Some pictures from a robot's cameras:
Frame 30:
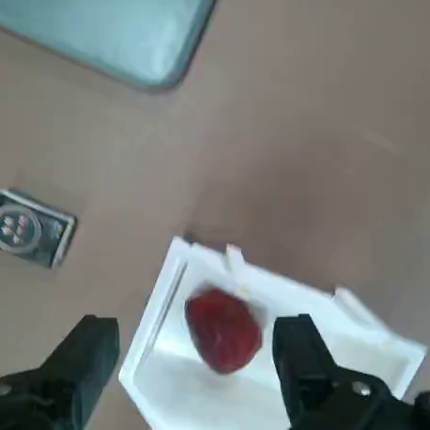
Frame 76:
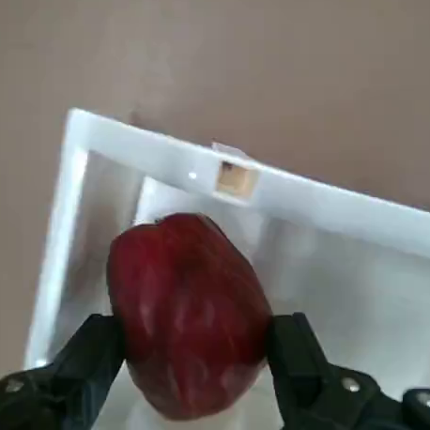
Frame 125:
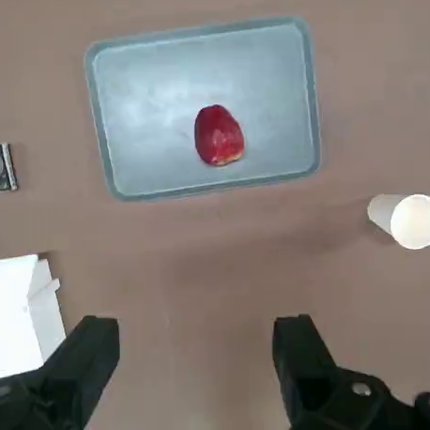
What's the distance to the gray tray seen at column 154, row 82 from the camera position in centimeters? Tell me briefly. Estimated at 56.5 cm.
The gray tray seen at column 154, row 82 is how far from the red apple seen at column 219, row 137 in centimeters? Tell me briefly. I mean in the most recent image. Looks like 15.5 cm.
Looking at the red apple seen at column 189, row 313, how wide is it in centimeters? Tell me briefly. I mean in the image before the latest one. roughly 5.2 cm
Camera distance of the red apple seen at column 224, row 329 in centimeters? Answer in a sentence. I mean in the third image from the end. The depth is 33.6 cm.
